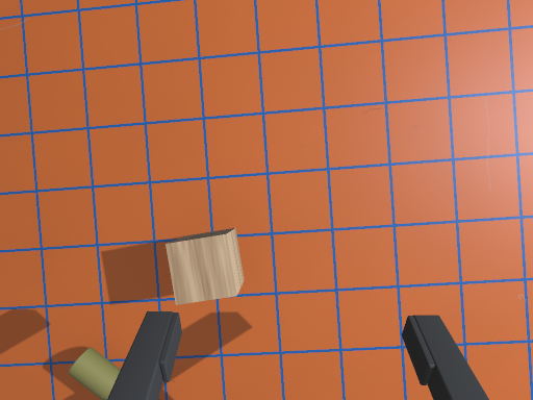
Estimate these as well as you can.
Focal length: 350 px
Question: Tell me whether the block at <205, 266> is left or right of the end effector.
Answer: left

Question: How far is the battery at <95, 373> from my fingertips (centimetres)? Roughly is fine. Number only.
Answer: 11

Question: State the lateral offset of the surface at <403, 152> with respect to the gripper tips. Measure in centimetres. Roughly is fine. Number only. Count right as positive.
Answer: 6

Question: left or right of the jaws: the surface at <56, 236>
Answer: left

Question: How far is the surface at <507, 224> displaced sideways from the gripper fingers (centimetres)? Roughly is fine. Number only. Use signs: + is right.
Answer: 10

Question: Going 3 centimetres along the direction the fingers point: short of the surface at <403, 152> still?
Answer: Yep

